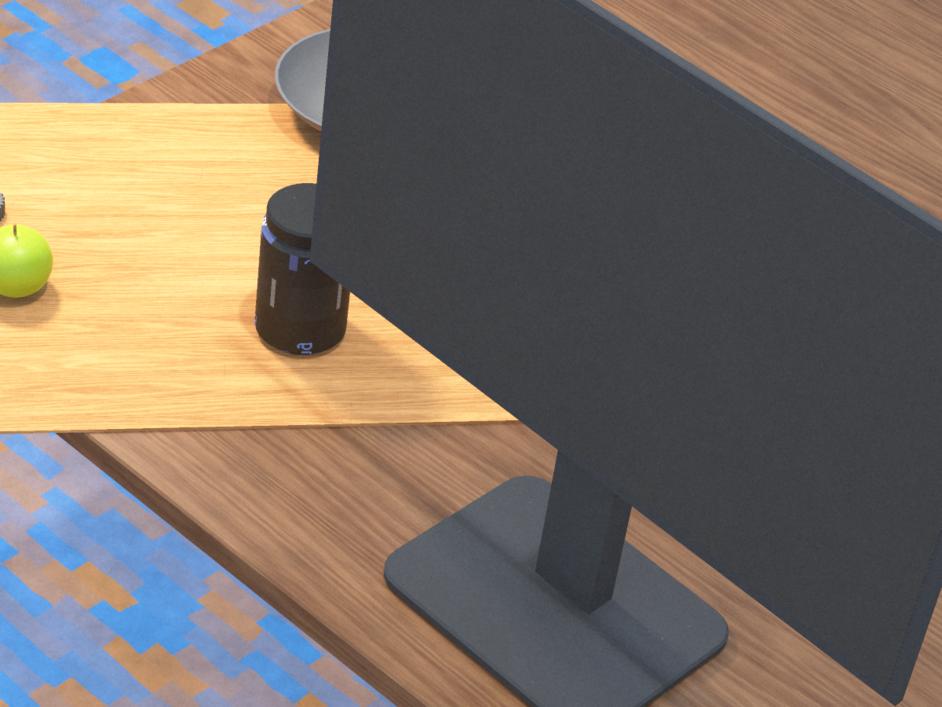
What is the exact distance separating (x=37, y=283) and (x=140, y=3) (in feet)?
6.554

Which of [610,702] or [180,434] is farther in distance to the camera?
[180,434]

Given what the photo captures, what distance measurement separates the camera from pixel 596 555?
174.7 centimetres

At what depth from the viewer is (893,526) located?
4.915 ft

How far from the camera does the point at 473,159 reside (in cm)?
164.6

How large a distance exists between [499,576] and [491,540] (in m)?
0.038

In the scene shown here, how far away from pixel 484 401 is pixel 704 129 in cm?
52.8

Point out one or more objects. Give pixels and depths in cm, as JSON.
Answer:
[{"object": "monitor", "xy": [640, 342], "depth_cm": 159.9}]

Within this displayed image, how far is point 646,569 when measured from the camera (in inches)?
71.80

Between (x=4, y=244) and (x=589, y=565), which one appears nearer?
(x=589, y=565)

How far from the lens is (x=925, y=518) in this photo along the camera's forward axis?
147.5 cm

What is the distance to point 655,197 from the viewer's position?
1530mm

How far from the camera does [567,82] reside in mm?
1546

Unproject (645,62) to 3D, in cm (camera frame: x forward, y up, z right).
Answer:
(148.7, 17.7, 10.6)

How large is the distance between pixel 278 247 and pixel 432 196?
0.796 ft

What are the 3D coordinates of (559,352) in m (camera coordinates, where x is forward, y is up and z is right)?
(1.665, 0.001, 0.060)

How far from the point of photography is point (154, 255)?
204.5cm

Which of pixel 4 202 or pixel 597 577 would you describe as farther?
pixel 4 202
